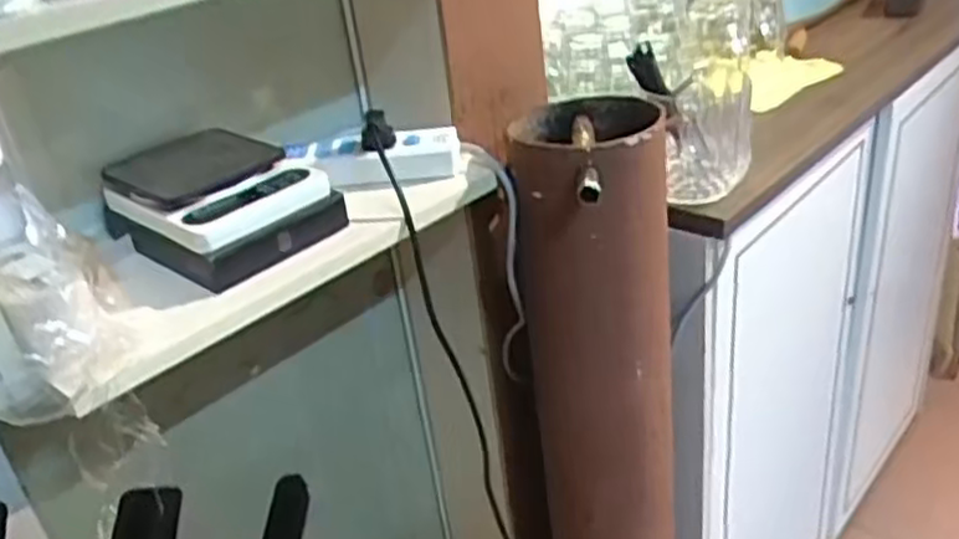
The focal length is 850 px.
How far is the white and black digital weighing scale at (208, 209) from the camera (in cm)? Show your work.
Edge pixels: (103, 212), (347, 214)
Physical size: about 22.3 cm
Apparent size = sqrt((347 - 103)^2 + (214 - 212)^2) = 244 px
Depth = focal length * physical size / apparent size = 850 * 22.3 / 244 = 77.7 cm
